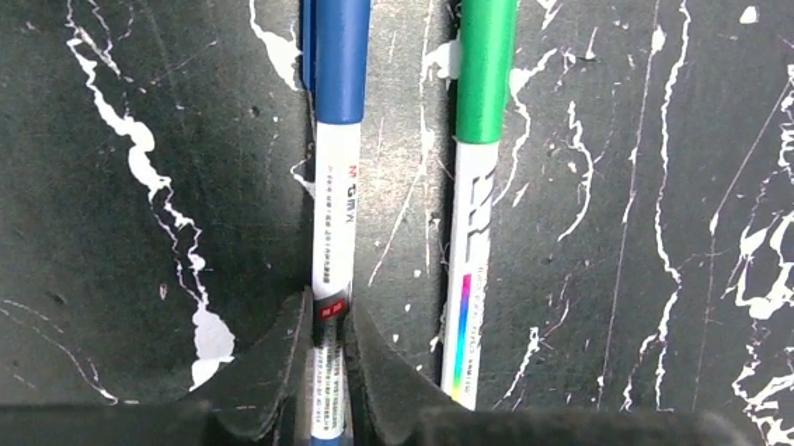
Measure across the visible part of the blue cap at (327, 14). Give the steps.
Real size ≈ 1.4 cm
Endpoints: (304, 13), (370, 18)
Size in the image = √((370 − 304)² + (18 − 13)²) = 66 px
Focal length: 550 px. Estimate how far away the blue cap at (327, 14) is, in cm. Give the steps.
Depth = focal length × real size ÷ size in the image = 550 × 1.4 ÷ 66 = 11.7 cm
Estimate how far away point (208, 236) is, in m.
0.138
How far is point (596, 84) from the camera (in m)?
0.142
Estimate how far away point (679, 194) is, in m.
0.162
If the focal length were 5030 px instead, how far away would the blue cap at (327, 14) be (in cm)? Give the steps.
Depth = focal length × real size ÷ size in the image = 5030 × 1.4 ÷ 66 = 106.7 cm
